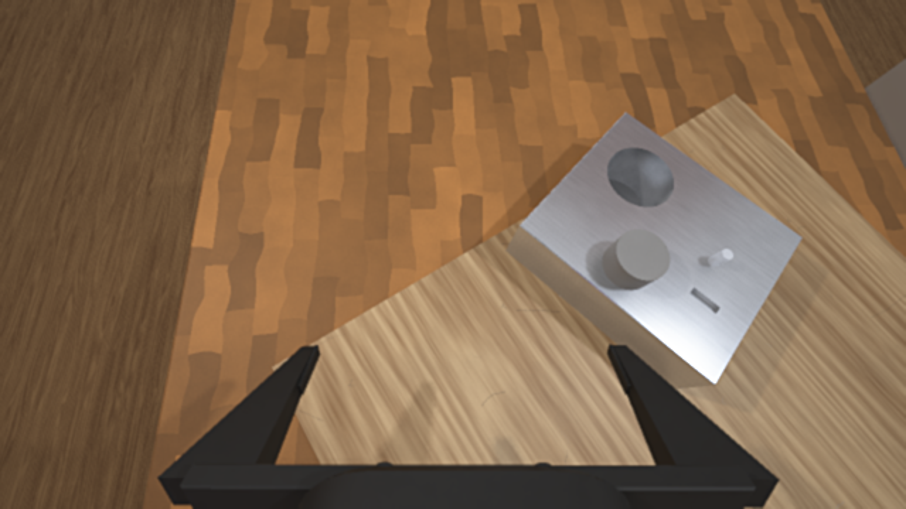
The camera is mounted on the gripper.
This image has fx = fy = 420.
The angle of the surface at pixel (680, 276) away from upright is 90 deg.
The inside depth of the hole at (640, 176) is 0.04 meters.
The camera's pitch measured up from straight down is 22 deg.
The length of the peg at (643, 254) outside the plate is 0.02 meters.
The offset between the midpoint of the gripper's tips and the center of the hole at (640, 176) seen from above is 0.16 meters.
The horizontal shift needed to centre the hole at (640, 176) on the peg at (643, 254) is 0.06 meters.
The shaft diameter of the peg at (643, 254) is 0.03 meters.
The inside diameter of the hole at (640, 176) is 0.04 meters.
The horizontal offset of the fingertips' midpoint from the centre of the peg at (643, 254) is 0.11 meters.
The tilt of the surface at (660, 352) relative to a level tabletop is 90 deg.
